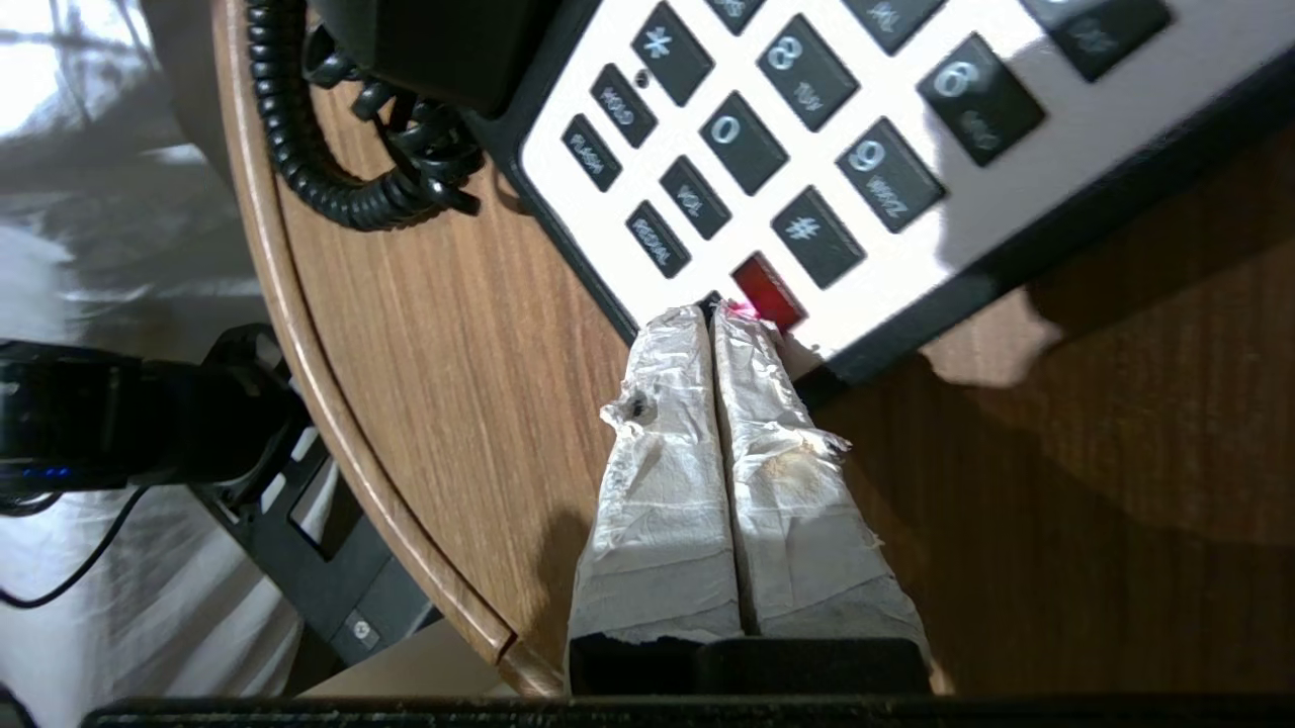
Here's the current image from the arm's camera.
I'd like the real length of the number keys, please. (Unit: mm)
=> The span of the number keys along its longest direction is 14 mm.
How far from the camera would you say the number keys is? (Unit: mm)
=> From where the picture was taken, the number keys is about 107 mm away.
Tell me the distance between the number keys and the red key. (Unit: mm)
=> In the real scene, the number keys and the red key are separated by 26 mm, point to point.
